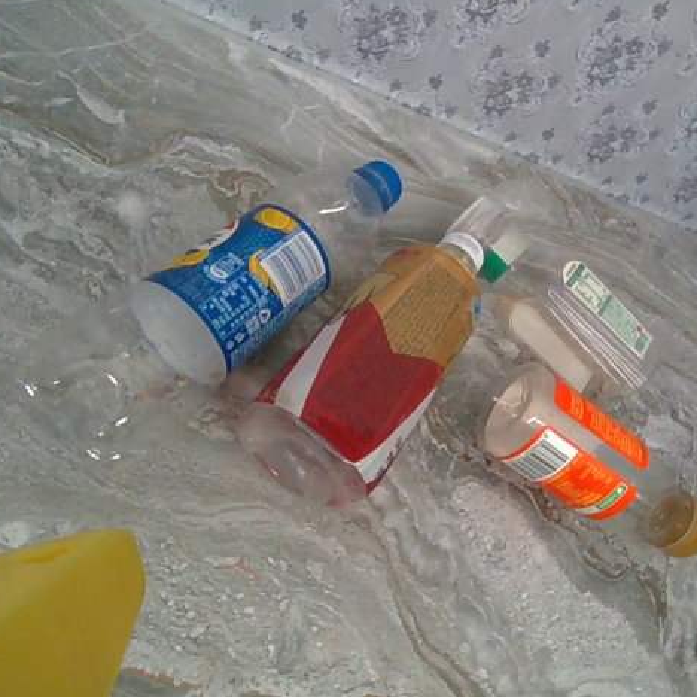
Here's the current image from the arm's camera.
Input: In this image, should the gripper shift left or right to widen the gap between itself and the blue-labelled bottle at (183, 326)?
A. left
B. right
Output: B
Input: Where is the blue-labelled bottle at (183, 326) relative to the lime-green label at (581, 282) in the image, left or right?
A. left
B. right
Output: A
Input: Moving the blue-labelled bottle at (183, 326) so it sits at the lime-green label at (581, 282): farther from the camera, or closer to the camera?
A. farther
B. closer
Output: A
